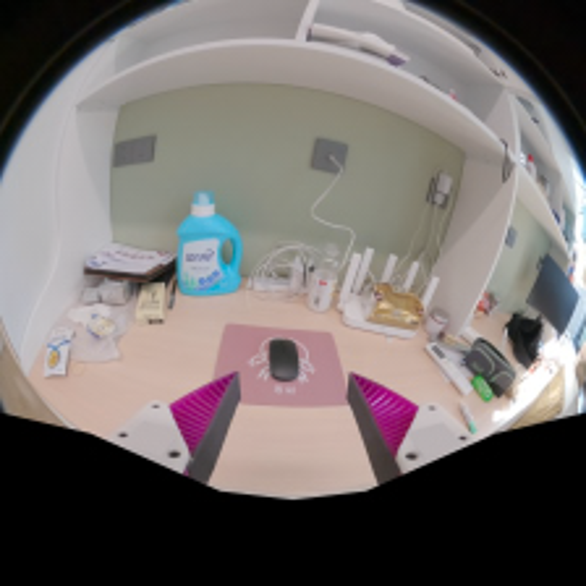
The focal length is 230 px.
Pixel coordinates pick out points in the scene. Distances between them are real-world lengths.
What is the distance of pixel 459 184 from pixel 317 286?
0.616 meters

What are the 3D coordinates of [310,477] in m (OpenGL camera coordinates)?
(0.025, -0.281, -0.260)

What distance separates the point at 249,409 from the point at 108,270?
20.04 inches

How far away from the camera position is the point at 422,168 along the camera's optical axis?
0.541m

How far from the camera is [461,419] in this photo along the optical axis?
0.354m

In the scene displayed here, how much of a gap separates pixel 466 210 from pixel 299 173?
1.795 ft

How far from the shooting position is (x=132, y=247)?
63.2 cm

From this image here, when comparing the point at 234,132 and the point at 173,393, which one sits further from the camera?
the point at 234,132

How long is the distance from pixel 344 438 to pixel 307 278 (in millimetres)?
430

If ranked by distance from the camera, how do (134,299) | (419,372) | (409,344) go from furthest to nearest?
(409,344)
(134,299)
(419,372)

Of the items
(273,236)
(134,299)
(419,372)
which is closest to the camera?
(419,372)

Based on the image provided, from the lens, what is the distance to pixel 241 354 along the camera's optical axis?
18.03 inches

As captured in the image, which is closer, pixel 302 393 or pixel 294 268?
pixel 302 393

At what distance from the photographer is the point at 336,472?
10.65 inches

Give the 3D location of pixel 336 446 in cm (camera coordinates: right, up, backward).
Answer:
(7.1, -25.6, -31.4)

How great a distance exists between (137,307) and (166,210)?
0.314 m

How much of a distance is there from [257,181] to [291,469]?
651mm

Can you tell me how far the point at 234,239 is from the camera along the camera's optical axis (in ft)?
1.870

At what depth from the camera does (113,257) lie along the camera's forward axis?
1.767 ft

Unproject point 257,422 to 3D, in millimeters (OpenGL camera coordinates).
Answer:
(-60, -217, -335)

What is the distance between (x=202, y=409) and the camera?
0.106 metres

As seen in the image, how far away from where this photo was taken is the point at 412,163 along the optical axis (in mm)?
535

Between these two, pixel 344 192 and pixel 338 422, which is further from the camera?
pixel 344 192
